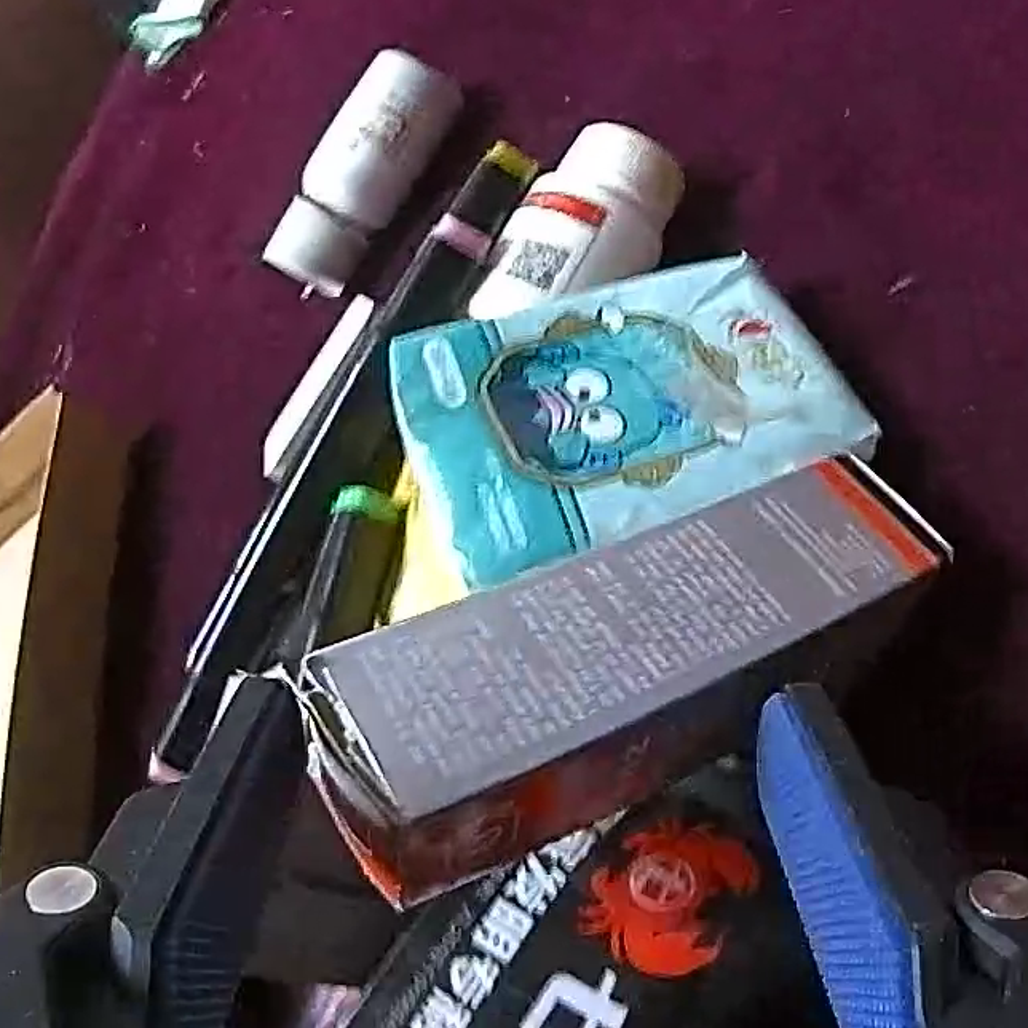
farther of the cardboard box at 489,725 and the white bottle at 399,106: the white bottle
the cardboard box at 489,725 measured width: 32 millimeters
